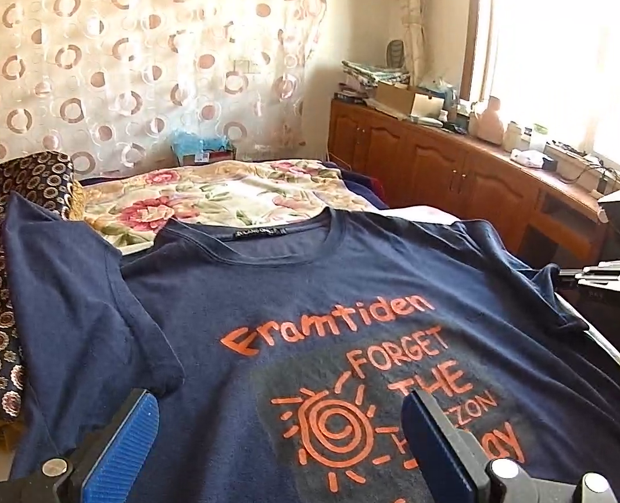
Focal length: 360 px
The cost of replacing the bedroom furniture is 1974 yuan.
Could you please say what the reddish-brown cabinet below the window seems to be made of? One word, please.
Wood
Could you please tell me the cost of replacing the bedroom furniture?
1974 yuan
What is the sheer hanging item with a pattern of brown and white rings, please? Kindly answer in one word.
Curtain
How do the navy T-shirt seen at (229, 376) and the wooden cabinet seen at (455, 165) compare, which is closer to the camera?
navy T-shirt
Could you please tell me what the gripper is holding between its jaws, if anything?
Nothing
